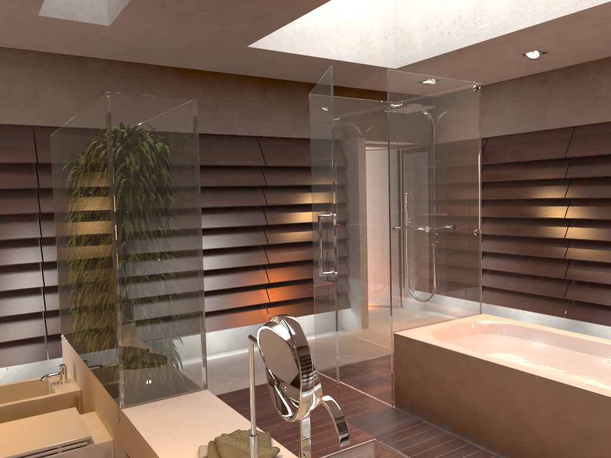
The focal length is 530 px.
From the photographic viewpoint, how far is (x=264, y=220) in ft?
16.7

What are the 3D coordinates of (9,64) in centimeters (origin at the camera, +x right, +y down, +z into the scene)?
(-220, -123, 394)

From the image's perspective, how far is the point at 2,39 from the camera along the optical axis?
352cm

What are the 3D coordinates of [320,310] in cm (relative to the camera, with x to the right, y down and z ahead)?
(11, 60, 391)

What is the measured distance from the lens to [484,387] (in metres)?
2.87

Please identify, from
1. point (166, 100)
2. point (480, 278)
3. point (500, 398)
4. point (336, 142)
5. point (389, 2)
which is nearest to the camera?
point (166, 100)

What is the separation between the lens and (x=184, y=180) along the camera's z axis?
6.97 ft

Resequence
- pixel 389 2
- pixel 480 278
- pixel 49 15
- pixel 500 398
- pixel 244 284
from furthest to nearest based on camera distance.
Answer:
pixel 244 284 > pixel 389 2 > pixel 480 278 > pixel 49 15 > pixel 500 398

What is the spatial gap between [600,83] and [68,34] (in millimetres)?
4342

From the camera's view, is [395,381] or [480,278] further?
[480,278]

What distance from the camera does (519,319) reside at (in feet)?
18.5

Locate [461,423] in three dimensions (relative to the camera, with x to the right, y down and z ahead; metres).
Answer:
(0.89, 1.11, 3.02)

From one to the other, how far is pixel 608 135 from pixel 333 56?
8.37ft

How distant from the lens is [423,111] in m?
3.56

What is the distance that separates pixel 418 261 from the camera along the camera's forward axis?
11.7 feet

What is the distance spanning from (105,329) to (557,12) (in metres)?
3.24

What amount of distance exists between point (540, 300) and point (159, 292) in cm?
436

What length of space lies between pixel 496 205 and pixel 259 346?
16.9ft

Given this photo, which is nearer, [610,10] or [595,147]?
[610,10]

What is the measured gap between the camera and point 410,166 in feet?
11.5

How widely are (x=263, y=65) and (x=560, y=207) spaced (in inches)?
121

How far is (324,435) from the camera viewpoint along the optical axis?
122 inches

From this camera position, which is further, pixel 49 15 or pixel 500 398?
pixel 49 15
